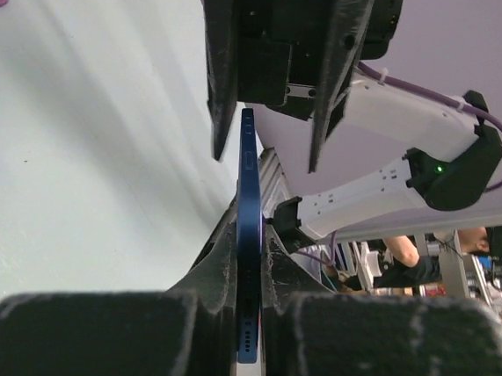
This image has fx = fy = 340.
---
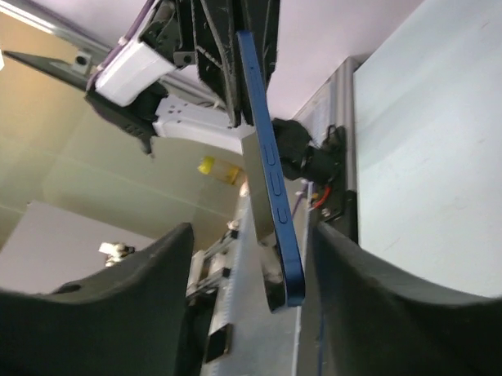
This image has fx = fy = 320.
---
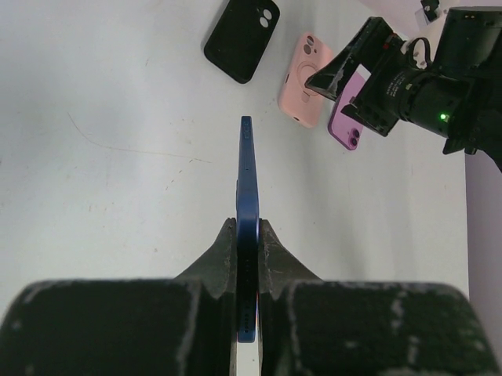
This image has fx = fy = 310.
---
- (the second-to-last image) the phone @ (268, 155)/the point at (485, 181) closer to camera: the phone @ (268, 155)
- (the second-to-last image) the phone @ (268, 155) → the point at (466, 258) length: 0.286 m
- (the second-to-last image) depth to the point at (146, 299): 0.081 m
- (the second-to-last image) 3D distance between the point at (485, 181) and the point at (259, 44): 0.282 m
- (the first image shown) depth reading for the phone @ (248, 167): 0.120 m
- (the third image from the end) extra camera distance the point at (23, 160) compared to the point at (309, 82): 0.068 m
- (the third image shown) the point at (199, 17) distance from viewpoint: 0.403 m
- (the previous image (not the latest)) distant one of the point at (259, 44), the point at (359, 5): the point at (359, 5)
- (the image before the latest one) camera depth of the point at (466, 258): 0.313 m
